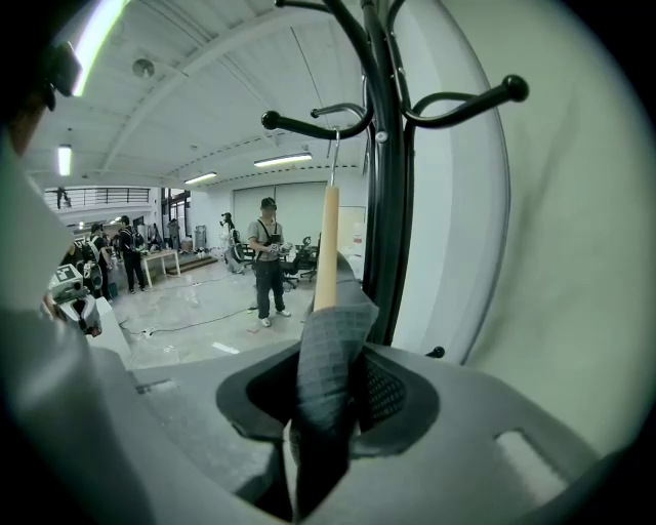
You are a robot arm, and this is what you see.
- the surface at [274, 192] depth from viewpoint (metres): 4.155
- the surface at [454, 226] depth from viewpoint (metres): 0.329
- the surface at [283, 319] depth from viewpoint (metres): 2.028
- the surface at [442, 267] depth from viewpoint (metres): 0.375
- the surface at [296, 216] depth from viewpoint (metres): 4.187
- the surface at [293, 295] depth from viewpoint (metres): 2.768
